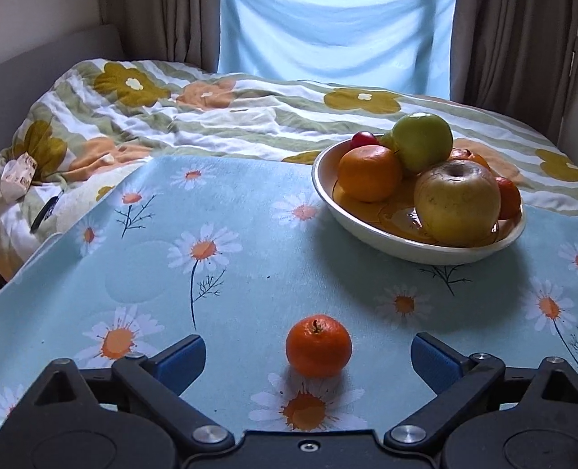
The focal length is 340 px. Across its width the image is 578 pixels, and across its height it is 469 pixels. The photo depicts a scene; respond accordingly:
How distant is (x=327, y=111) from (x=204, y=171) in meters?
0.753

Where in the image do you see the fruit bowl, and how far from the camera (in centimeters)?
[418, 250], 22.0 centimeters

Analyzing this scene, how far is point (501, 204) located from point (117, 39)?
5.989 feet

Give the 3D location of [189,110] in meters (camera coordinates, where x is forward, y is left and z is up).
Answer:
(1.116, 0.359, 0.449)

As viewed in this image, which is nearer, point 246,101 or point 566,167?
point 566,167

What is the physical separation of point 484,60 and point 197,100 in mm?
1214

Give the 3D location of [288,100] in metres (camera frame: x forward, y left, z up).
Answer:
(1.074, 0.007, 0.455)

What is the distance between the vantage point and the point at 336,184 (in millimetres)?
316

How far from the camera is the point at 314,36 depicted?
4.616ft

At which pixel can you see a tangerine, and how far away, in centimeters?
[319, 346], 16.9 centimeters

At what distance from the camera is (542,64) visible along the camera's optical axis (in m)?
1.013

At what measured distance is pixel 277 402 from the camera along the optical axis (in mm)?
172

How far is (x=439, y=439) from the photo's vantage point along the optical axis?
0.056 metres

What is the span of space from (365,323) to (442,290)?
6.8 centimetres

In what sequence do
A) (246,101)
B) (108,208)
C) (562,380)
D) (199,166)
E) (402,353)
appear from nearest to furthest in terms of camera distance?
(562,380), (402,353), (108,208), (199,166), (246,101)

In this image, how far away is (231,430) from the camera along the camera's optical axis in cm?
15.8

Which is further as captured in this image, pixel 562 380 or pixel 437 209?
pixel 437 209

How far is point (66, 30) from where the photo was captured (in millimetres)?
1099

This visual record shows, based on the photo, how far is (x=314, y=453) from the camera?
0.055m
